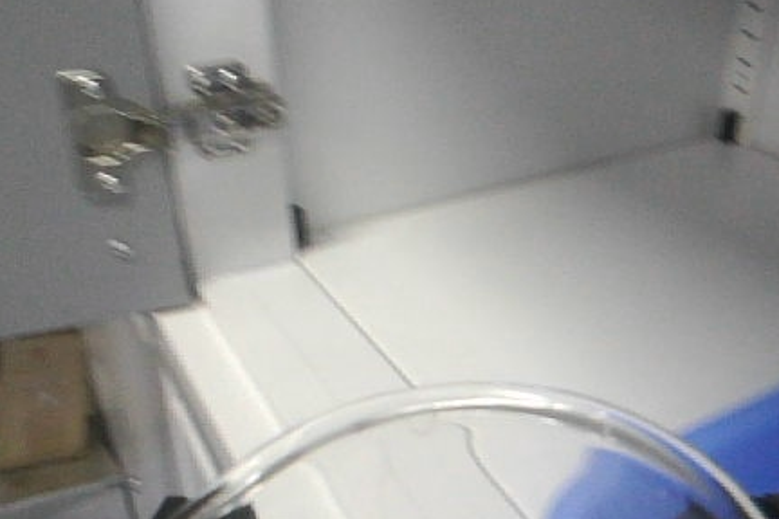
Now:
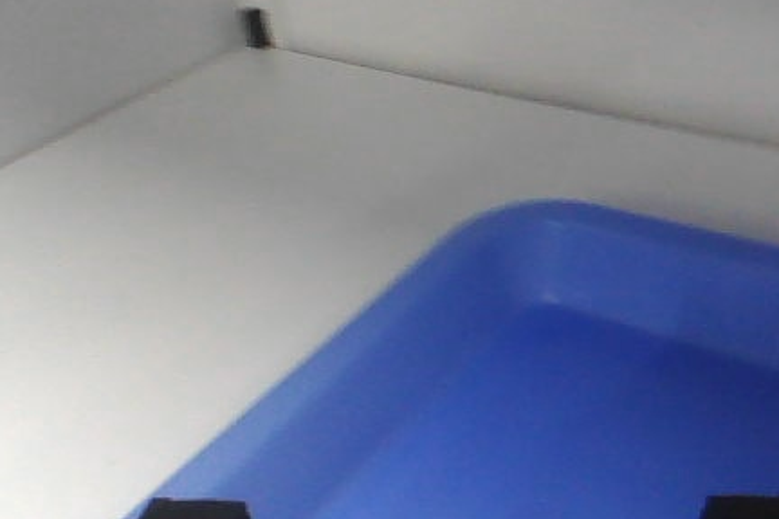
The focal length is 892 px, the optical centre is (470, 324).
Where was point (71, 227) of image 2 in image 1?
[583, 237]
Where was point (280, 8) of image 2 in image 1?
[755, 115]
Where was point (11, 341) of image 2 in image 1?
[551, 302]
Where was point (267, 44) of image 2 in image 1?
[732, 140]
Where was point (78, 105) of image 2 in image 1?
[584, 151]
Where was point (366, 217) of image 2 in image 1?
out of view
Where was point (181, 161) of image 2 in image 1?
[665, 211]
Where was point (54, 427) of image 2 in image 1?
[595, 367]
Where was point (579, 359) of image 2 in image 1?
out of view
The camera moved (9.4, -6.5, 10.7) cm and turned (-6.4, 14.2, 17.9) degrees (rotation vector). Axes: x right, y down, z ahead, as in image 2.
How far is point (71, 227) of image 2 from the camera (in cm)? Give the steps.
Match in image 1: (583, 237)
Lens distortion: small
With the camera's turn undone = (583, 237) rotated by (6.4, -14.2, -17.9) degrees = (315, 139)
Disparity in x = 315 − 71 = 244 px
Pixels from centre = 315 − 470 = -155 px
Depth = (focal length × move right − pixels from centre × move ahead) ÷ disparity = (892 × 9.4 − (-155) × 10.7) ÷ 244 = (8384.8 − (-1658.5)) ÷ 244 = 10043.3 ÷ 244 = 41.2 cm
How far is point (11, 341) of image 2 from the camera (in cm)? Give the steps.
Match in image 1: (551, 302)
Lens distortion: small
With the camera's turn undone = (551, 302) rotated by (6.4, -14.2, -17.9) degrees = (305, 213)
Disparity in x = 305 − 11 = 294 px
Pixels from centre = 305 − 470 = -165 px
Depth = (focal length × move right − pixels from centre × move ahead) ÷ disparity = (892 × 9.4 − (-165) × 10.7) ÷ 294 = (8384.8 − (-1765.5)) ÷ 294 = 10150.3 ÷ 294 = 34.5 cm
